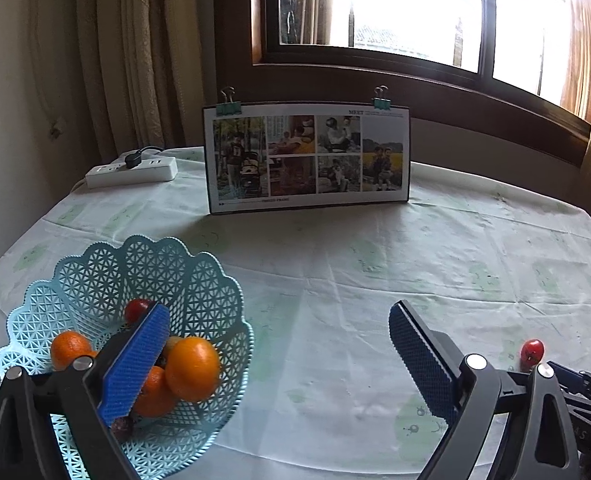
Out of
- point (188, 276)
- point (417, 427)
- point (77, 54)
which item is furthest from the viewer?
point (77, 54)

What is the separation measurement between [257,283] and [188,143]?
2.023 ft

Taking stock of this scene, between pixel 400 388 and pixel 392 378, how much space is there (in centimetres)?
1.1

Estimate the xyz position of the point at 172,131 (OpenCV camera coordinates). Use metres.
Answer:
(-0.346, -0.306, 0.698)

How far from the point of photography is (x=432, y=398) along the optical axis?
6.9 cm

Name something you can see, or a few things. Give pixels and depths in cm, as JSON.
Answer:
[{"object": "blue basket", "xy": [207, 292], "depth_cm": 21.6}]

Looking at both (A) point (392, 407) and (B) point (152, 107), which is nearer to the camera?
(A) point (392, 407)

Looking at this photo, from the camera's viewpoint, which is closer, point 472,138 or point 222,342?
point 222,342

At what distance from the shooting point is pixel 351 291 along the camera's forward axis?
0.879ft

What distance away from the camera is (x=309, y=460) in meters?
0.145

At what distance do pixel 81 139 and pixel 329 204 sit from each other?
76.6 cm

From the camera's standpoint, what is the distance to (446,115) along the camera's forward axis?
25.49 inches

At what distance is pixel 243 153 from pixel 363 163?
16.5cm

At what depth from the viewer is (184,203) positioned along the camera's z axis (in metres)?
0.387

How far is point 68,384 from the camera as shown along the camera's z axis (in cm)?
5.0

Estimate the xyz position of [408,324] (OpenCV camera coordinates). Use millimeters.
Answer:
(41, 30, 92)

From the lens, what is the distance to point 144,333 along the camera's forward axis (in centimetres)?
8.3

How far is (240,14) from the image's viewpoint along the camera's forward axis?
574mm
